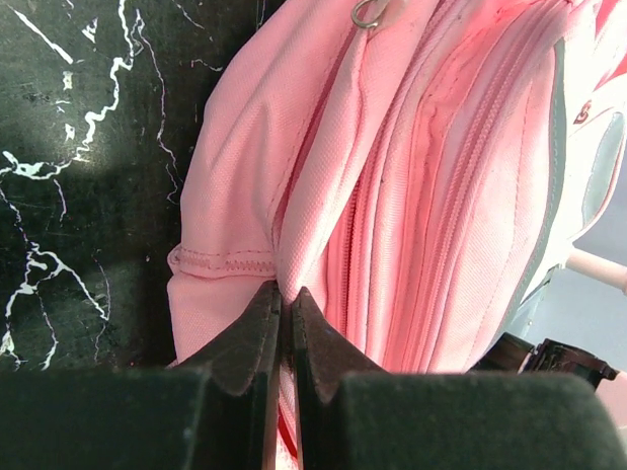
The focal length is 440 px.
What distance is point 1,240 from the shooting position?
0.403 feet

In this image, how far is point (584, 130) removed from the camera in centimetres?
30.6

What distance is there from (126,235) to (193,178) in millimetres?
34

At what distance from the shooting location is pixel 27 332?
13.8cm

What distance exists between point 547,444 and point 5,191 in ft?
0.456

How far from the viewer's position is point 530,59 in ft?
0.454

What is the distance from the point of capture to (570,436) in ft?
0.103

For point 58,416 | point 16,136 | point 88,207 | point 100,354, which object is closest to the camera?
point 58,416

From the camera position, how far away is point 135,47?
5.21 inches

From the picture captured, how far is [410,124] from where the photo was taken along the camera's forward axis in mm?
139

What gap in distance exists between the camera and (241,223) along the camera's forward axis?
14.0 centimetres

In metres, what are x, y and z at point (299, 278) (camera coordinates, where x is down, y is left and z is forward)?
(0.012, 0.004, 0.124)

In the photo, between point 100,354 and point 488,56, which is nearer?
point 488,56

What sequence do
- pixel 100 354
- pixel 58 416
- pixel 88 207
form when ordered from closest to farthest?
1. pixel 58 416
2. pixel 88 207
3. pixel 100 354

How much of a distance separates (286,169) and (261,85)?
2.7 centimetres

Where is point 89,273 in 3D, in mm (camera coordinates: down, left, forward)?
(14, 78, 147)

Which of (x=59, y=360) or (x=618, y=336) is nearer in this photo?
(x=59, y=360)

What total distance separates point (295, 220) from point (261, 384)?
6.0 cm

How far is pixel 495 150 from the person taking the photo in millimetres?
143

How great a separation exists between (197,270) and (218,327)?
21 mm

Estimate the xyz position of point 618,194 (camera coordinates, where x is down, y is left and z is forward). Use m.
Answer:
(-0.057, -0.438, 0.645)

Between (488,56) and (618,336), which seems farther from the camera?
(618,336)

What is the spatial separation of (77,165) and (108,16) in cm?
4.5
